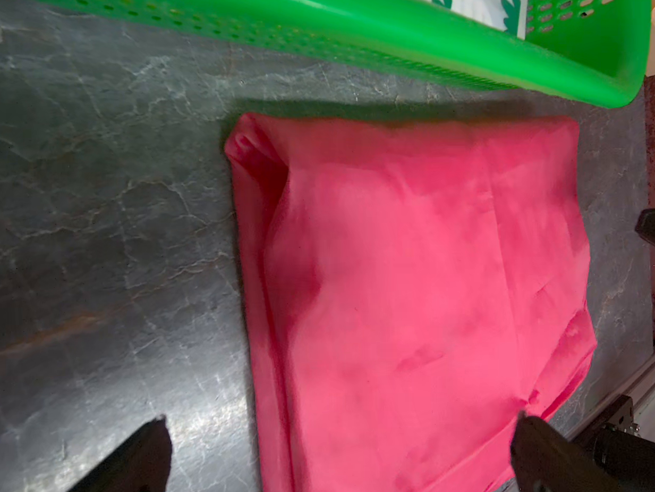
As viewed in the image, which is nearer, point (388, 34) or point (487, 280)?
point (388, 34)

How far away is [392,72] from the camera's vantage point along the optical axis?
0.224 m

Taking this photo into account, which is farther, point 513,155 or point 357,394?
point 513,155

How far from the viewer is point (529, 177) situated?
227mm

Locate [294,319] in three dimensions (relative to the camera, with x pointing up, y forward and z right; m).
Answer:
(-0.029, 0.155, -0.014)

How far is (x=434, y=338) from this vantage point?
0.188m

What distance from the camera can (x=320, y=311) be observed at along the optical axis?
6.19 inches

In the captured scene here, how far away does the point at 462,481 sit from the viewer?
20.5cm

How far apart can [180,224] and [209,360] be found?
0.058 metres

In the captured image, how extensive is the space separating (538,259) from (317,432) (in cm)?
17.6

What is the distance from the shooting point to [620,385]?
0.453 meters

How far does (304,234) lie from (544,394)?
22.0 cm

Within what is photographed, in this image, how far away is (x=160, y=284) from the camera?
15.2cm

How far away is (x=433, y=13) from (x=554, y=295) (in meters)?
0.219

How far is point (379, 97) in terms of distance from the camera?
0.218 metres

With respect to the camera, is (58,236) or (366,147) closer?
(58,236)

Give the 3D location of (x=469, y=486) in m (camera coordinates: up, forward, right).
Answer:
(-0.131, 0.210, 0.083)

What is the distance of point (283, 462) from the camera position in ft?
0.558

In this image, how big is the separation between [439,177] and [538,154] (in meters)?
0.105

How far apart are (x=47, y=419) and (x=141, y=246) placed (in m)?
0.064

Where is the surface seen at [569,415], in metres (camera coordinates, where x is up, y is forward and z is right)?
(-0.166, 0.371, 0.254)

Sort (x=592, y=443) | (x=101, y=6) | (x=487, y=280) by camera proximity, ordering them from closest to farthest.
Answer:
(x=101, y=6)
(x=487, y=280)
(x=592, y=443)

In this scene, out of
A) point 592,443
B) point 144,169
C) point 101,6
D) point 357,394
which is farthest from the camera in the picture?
point 592,443
